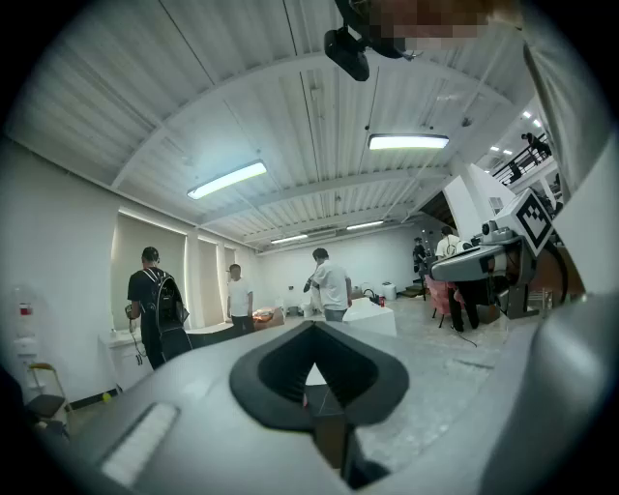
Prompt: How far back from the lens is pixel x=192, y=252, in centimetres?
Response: ~264.7 centimetres

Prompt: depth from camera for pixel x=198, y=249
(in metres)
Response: ~2.909 metres

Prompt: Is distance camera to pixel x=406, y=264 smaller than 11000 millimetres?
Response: yes

